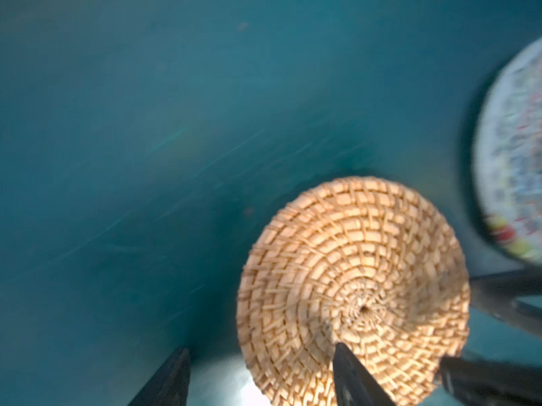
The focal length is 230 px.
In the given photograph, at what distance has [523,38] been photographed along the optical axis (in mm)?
112

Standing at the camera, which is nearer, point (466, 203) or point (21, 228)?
point (21, 228)

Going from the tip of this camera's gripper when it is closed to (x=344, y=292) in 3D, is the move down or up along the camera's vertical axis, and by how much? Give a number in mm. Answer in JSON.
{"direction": "up", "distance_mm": 23}

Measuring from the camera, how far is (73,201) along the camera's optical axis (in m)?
0.084

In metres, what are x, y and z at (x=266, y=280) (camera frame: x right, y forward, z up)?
(-0.002, 0.090, -0.030)

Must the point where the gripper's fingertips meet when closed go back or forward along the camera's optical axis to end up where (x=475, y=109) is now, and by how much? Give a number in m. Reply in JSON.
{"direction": "forward", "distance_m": 0.020}

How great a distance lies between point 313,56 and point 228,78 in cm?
3.5

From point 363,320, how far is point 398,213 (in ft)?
0.146

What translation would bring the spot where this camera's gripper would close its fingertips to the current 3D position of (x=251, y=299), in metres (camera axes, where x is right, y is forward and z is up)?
(-0.003, 0.000, 0.022)

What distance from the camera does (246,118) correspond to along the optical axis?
0.094 m

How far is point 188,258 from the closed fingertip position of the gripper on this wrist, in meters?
0.047

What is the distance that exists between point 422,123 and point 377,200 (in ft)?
0.126

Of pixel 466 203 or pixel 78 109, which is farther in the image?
pixel 466 203

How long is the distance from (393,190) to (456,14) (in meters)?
0.075

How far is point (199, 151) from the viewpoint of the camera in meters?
0.091

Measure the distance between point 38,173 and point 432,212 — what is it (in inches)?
6.22

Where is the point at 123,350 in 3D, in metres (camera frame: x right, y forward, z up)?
(-0.061, 0.086, -0.057)

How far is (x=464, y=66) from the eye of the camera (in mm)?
108

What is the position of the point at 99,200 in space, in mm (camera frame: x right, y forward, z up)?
(-67, 86, 1)

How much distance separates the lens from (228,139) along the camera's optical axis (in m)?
0.093

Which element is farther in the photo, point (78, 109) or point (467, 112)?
point (467, 112)

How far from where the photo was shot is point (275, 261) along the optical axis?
3.58 inches

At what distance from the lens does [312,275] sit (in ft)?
0.301

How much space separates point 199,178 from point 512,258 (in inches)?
5.85

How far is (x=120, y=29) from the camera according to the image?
87 mm
